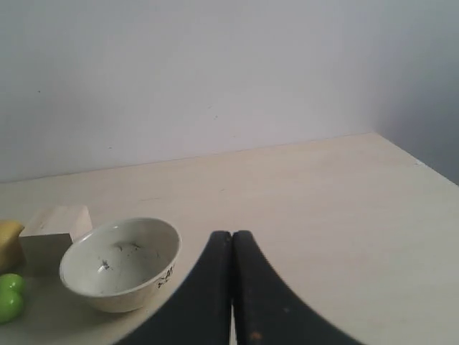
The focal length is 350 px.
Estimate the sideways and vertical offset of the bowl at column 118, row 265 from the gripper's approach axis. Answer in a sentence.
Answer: To line the gripper up with the bowl at column 118, row 265 in its own frame, it should move 12.9 centimeters to the left and 19.3 centimeters down.
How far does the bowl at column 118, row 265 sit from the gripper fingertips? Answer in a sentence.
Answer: Measured at the fingertips, my distance to the bowl at column 118, row 265 is 34.4 centimeters.
